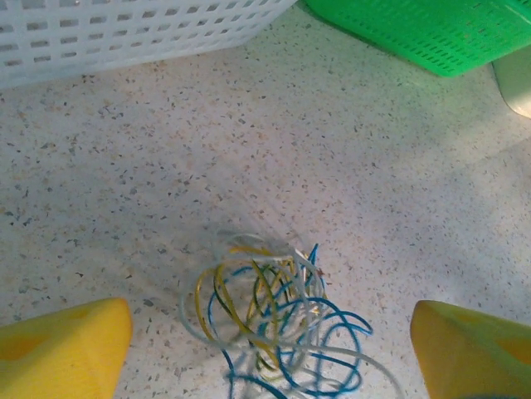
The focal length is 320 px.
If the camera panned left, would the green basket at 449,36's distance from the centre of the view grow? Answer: Yes
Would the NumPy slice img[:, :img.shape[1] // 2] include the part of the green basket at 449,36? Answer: No
